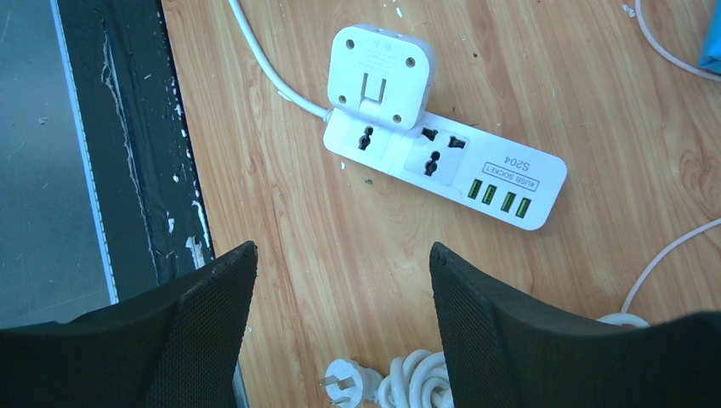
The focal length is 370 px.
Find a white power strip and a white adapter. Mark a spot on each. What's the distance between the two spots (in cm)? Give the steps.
White power strip: at (491, 173), depth ≈ 23.2 cm
White adapter: at (382, 74), depth ≈ 22.2 cm
Offset across the image ≈ 9.2 cm
Depth offset = 23.2 − 22.2 = 1.0 cm
Total distance = √(offset across the image² + depth offset²) = √(9.2² + 1.0²) = 9.3 cm
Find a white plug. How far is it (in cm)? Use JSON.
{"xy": [351, 382], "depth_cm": 26.1}
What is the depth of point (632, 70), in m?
0.235
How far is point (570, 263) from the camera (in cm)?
24.6
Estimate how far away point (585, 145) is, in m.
0.243
